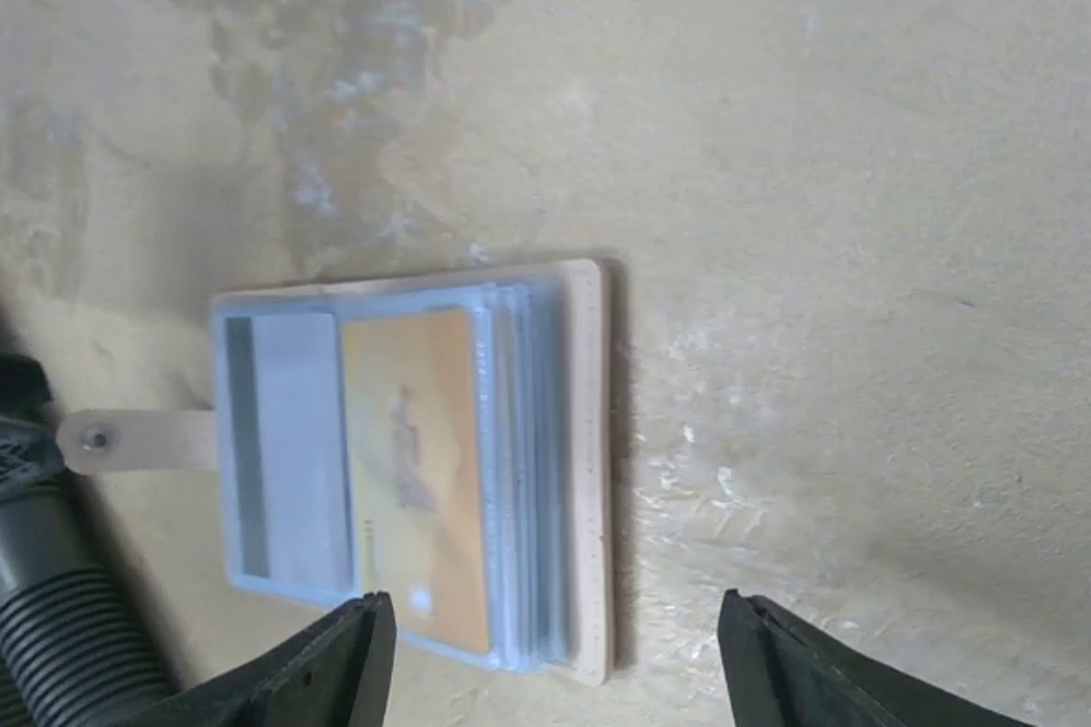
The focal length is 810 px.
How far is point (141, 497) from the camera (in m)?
0.324
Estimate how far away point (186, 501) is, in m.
0.306
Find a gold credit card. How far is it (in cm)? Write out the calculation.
Pixel: (409, 392)
Opposite edges: (405, 315), (423, 635)
Span in the image = sqrt((423 - 405)**2 + (635 - 315)**2) = 321 px
Physical span ~ 8.5 cm
Distance = focal length * physical span / span in the image = 810 * 8.5 / 321 = 21.4 cm
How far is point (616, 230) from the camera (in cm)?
19.2
